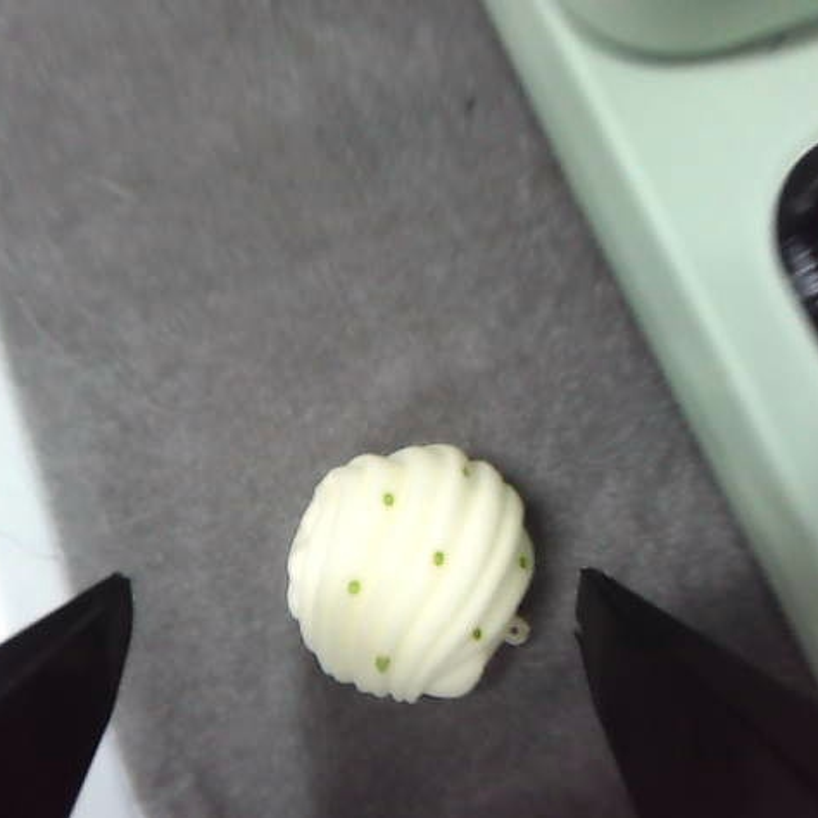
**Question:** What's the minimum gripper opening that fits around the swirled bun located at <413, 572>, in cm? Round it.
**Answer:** Around 5 cm

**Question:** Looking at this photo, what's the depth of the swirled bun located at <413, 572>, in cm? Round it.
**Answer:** Around 16 cm

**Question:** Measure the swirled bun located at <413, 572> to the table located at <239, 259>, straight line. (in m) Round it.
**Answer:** Around 0.10 m

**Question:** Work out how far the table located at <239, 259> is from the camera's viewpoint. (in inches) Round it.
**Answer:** Around 8 in

